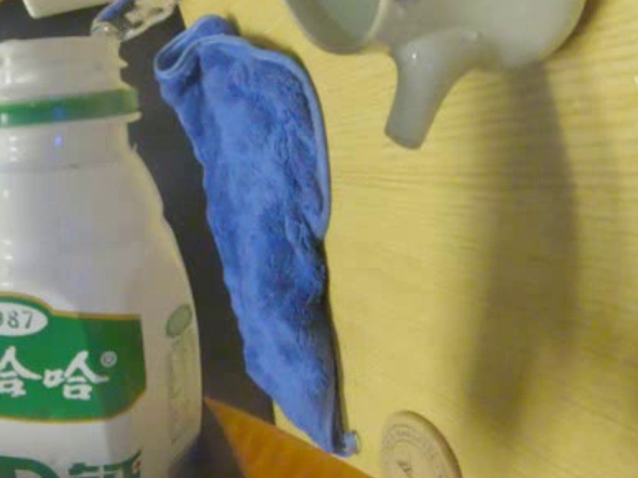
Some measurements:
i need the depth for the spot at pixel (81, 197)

Close to 3.3 in.

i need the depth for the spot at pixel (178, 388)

Close to 4.3 in.

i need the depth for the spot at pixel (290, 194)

Close to 14.0 in.

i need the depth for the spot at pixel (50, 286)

Close to 3.2 in.

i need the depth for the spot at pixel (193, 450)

Close to 4.9 in.

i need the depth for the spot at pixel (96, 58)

Close to 3.3 in.

